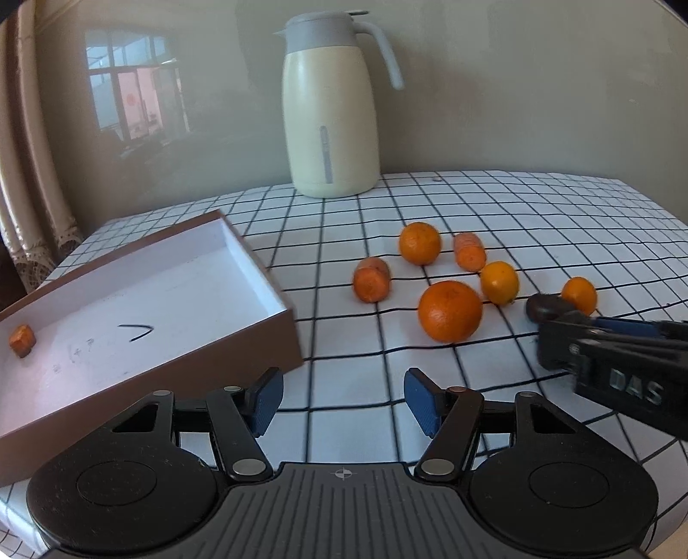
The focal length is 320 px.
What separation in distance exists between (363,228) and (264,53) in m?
0.35

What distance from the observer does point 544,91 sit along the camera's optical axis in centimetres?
41.3

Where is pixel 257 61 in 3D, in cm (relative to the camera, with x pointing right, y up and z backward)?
(-13.8, 37.8, -40.1)

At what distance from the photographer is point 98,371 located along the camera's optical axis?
0.20m

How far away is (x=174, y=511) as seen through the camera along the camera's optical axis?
43 millimetres

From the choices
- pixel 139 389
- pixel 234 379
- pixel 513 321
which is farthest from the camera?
pixel 513 321

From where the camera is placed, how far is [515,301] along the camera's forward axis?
0.23 meters

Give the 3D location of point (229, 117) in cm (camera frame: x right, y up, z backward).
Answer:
(-19.0, 30.1, -45.4)

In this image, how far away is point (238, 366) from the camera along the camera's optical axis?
17.4 cm

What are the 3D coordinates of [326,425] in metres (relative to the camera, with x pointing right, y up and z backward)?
(-0.009, -0.069, -0.165)

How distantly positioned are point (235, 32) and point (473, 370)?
0.57 m

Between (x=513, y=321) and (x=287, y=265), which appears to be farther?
(x=287, y=265)

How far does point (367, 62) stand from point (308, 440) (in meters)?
0.51

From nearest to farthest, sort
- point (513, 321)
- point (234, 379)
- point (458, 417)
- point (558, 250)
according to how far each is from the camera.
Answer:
point (458, 417) < point (234, 379) < point (513, 321) < point (558, 250)

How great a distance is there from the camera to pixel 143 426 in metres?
0.08

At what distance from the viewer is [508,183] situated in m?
0.44

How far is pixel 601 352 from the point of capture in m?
0.08

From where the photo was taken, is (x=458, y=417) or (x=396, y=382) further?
(x=396, y=382)

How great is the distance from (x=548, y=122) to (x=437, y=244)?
45.3 cm

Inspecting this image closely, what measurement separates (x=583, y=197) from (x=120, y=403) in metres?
0.62

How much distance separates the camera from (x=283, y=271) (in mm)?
291

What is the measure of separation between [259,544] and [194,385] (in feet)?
0.47

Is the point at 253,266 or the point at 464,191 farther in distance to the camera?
the point at 464,191
